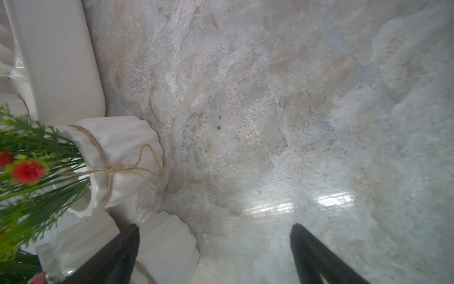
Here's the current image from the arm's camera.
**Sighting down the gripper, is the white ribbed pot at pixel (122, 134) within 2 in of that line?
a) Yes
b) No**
b

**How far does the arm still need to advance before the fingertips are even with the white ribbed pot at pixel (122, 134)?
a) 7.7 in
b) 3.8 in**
b

